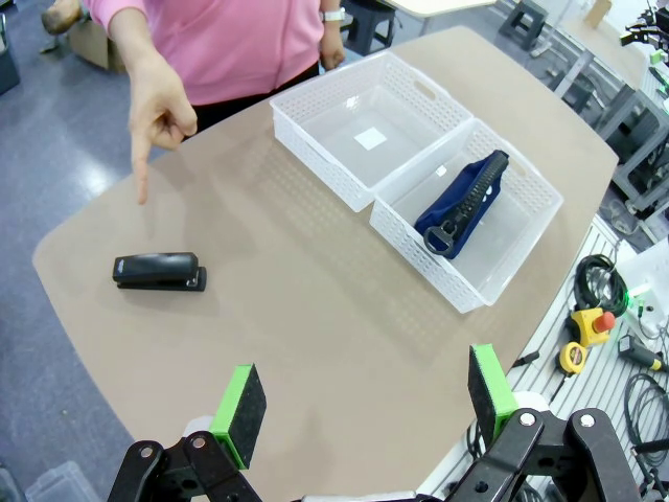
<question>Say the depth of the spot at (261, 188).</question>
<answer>Somewhere near 549 mm.</answer>
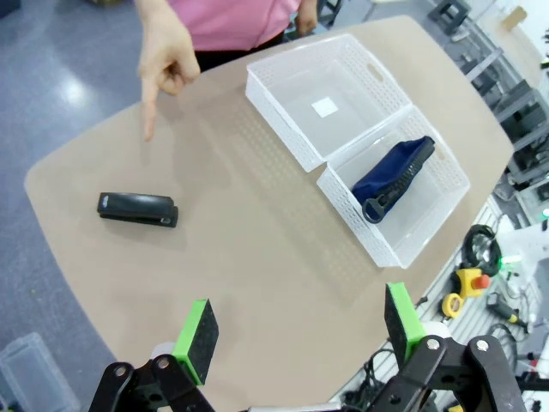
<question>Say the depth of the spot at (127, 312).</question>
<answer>Somewhere near 396 mm.</answer>
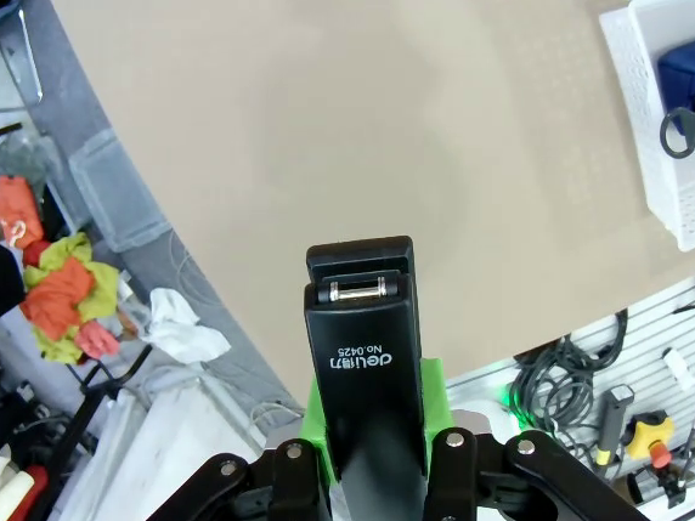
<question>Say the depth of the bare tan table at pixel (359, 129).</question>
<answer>Somewhere near 354 mm.</answer>
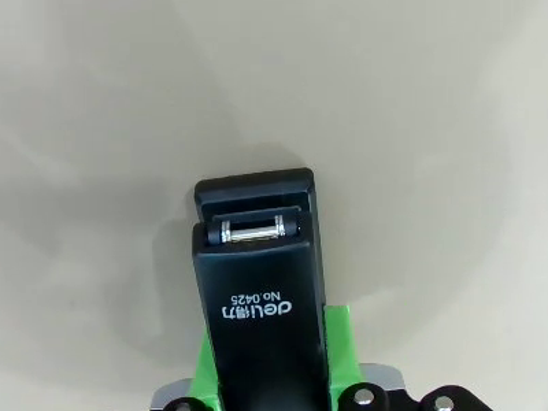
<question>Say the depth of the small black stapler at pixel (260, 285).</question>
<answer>Somewhere near 109 mm.</answer>
